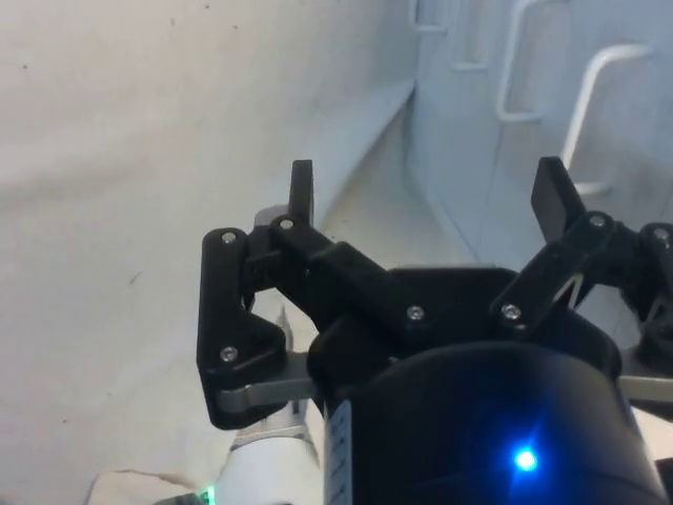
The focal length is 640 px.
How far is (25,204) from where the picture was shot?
0.547 meters

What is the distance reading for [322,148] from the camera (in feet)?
1.856

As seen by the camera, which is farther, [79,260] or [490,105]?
[79,260]

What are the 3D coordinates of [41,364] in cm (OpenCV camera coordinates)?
(-30.2, 10.2, 65.5)

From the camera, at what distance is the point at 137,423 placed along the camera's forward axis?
0.732 meters

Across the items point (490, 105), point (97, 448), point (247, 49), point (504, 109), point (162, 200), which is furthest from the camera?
point (97, 448)

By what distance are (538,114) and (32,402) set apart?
59.2 cm

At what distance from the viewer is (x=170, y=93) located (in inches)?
20.37

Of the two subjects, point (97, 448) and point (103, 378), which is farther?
point (97, 448)

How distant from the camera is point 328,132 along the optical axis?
55.9cm

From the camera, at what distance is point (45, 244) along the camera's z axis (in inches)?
22.62

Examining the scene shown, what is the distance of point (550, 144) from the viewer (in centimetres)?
34.0

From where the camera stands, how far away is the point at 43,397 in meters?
0.681

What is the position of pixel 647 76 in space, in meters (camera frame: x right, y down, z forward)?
(0.123, -0.075, 0.258)

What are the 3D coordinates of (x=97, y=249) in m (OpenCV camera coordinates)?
(-0.221, -0.013, 0.589)

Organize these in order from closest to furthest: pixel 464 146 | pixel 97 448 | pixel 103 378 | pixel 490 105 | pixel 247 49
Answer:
pixel 490 105
pixel 464 146
pixel 247 49
pixel 103 378
pixel 97 448

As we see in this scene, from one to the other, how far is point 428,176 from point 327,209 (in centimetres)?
9.9

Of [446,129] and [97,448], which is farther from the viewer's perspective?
[97,448]

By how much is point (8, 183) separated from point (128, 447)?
35.9cm

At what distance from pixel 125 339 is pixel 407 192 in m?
0.323

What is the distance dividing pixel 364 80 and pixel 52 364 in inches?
16.63

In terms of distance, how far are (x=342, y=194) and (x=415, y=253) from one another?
0.125m

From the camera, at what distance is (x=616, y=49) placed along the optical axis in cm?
25.7
